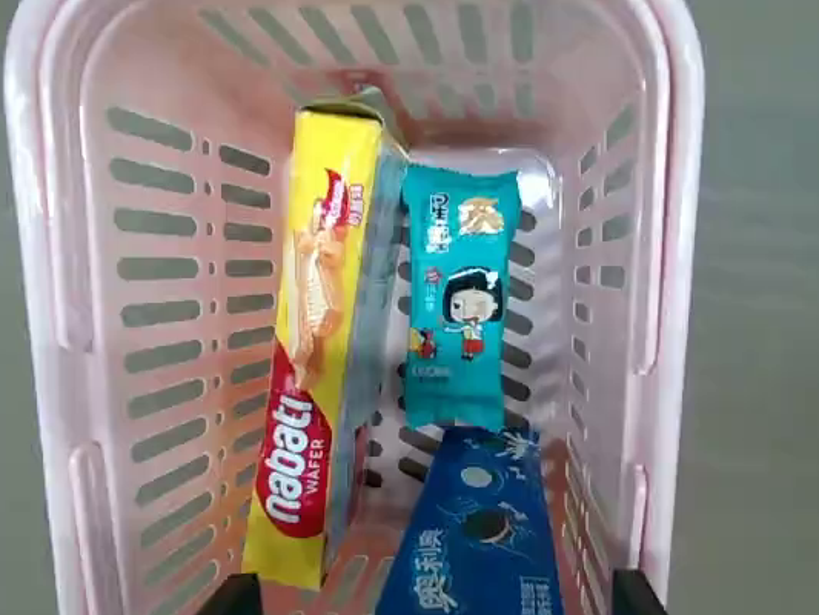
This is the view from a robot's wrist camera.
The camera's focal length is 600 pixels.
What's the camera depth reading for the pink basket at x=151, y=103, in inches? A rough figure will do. Roughly 8 in from the viewpoint.
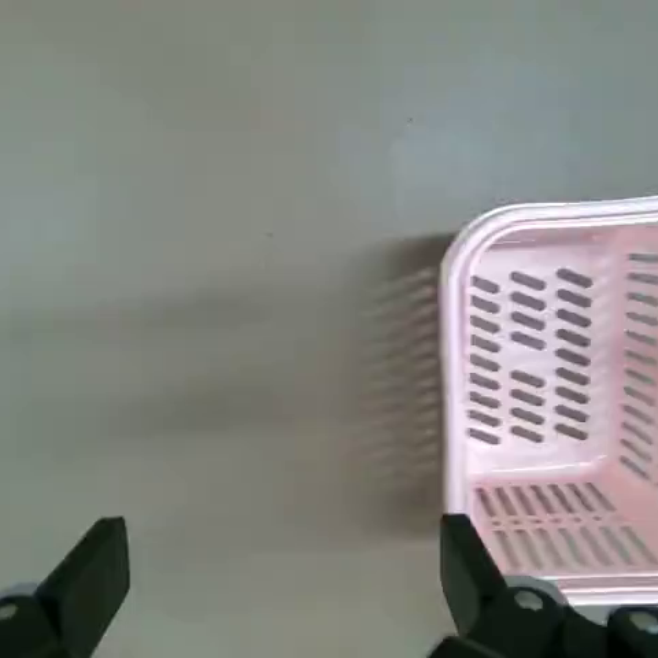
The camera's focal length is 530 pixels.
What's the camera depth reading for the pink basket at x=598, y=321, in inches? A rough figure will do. Roughly 19 in from the viewpoint.
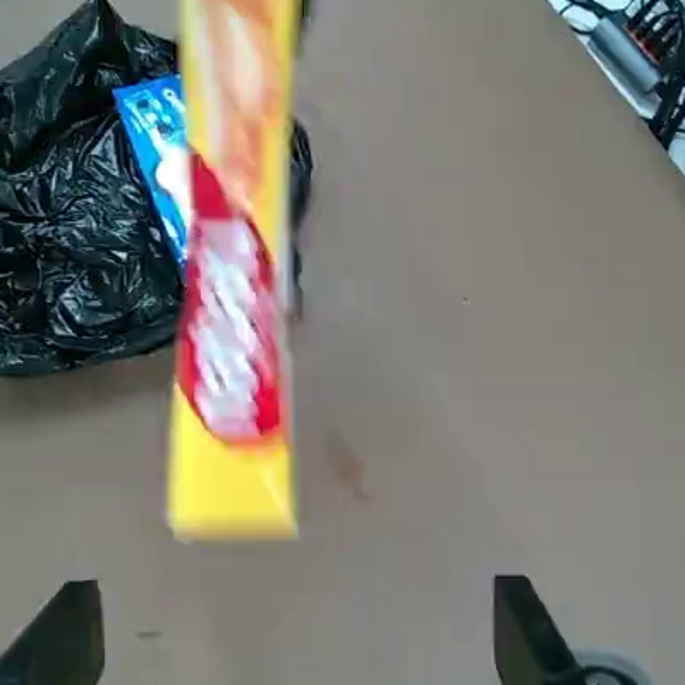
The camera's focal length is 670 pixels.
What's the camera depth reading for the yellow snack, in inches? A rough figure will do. Roughly 8 in from the viewpoint.
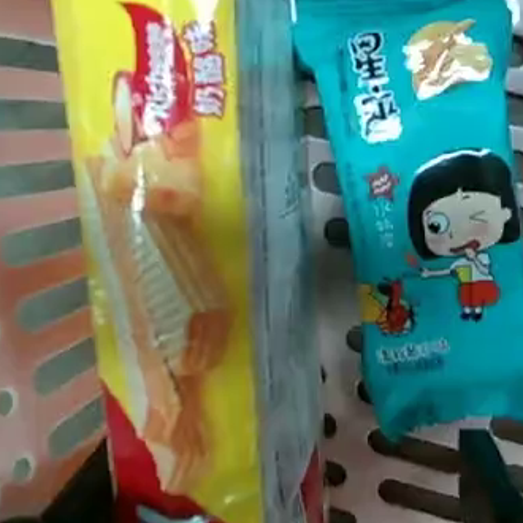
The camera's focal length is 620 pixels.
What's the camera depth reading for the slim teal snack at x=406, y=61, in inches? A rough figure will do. Roughly 6 in from the viewpoint.
